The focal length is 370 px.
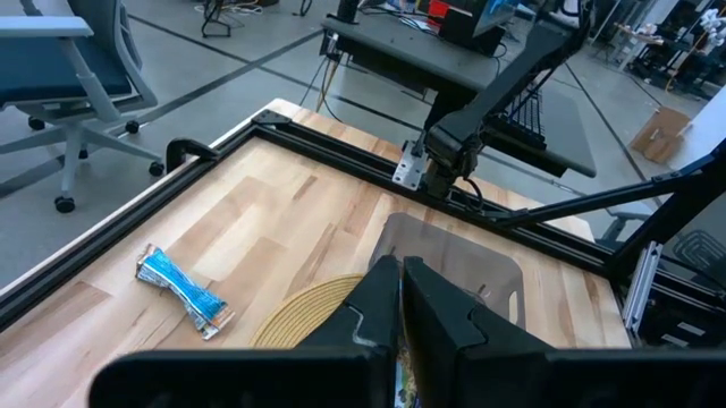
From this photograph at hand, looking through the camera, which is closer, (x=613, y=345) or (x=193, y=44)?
(x=613, y=345)

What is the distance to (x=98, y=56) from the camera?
4.408 ft

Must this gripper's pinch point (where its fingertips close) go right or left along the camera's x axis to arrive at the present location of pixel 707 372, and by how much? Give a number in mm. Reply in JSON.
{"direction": "right", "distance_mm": 22}

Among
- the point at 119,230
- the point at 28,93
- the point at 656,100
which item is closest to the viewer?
the point at 119,230

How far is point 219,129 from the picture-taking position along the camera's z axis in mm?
2163

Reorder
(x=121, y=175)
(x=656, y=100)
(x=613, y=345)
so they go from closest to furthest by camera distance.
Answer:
(x=613, y=345)
(x=121, y=175)
(x=656, y=100)

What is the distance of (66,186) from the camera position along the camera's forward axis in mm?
1454

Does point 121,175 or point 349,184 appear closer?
point 349,184

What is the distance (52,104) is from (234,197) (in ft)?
4.183

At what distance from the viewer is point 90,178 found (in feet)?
5.267

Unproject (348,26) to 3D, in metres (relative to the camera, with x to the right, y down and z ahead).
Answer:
(-0.045, -0.466, 0.943)

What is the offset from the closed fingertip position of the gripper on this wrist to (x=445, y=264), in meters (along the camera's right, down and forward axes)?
(0.110, 0.068, 0.450)

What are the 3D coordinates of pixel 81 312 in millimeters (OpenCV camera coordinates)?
(-297, 109, 378)

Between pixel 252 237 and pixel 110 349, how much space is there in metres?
0.210

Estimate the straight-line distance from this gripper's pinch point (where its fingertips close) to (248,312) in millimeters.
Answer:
370

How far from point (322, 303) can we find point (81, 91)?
1362 millimetres

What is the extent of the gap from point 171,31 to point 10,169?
1.996m

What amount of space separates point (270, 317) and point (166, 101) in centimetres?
225.3

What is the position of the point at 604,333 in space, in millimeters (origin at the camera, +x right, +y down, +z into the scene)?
(370, 197, 566)

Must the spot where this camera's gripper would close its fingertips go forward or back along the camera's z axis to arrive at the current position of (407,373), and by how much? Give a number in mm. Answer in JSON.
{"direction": "forward", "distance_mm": 286}

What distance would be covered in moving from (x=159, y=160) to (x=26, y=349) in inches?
62.64

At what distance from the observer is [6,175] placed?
1.496m

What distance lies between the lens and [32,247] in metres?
1.294

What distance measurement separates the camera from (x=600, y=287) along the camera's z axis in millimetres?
653

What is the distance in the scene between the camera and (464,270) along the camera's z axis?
1.802ft

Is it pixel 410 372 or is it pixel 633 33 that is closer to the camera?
pixel 410 372

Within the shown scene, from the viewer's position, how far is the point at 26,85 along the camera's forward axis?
3.903 feet
